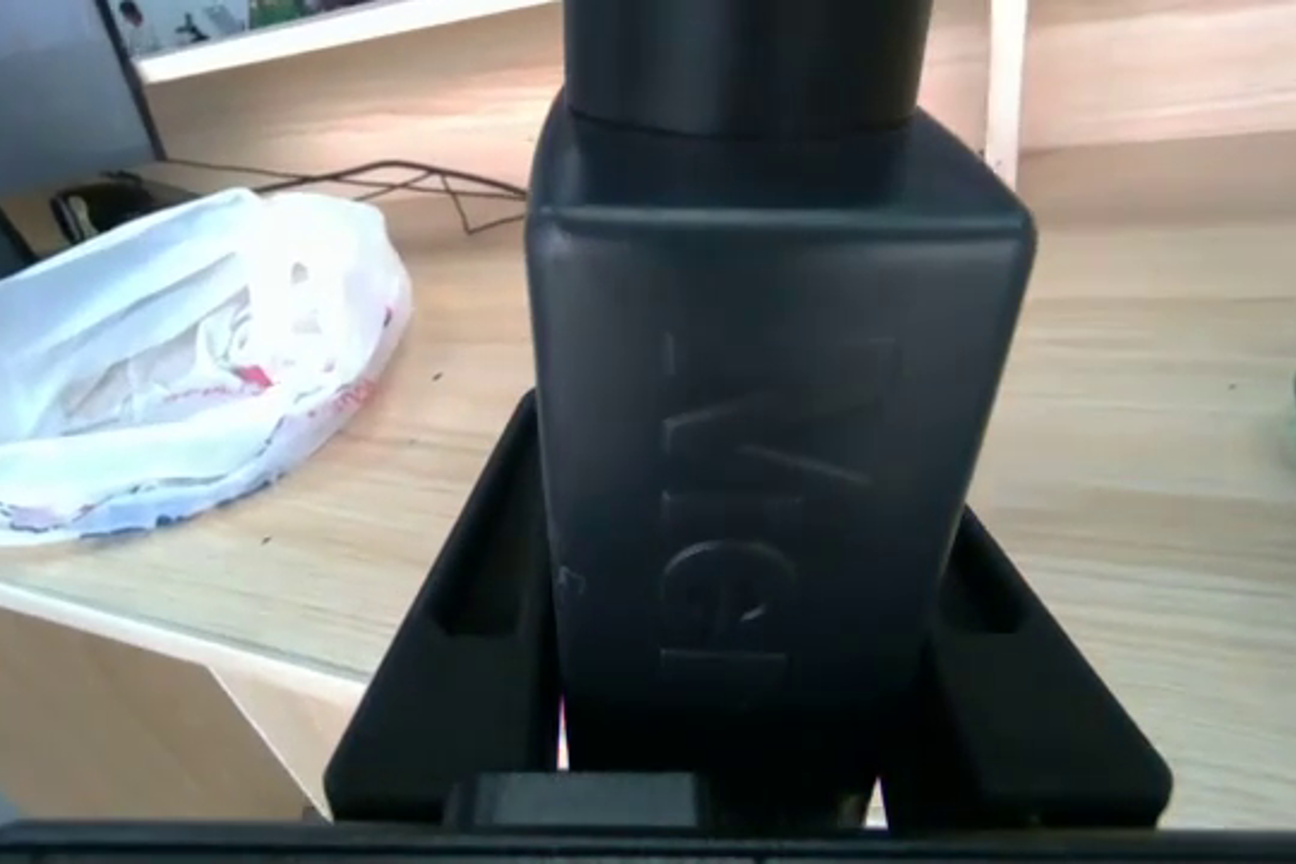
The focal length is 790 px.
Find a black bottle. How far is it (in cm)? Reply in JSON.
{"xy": [778, 238], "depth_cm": 5.4}
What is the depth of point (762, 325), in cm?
5.7
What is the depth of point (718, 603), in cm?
7.2
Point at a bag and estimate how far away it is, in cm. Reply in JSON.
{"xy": [123, 385], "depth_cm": 54.9}
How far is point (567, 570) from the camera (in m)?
0.07
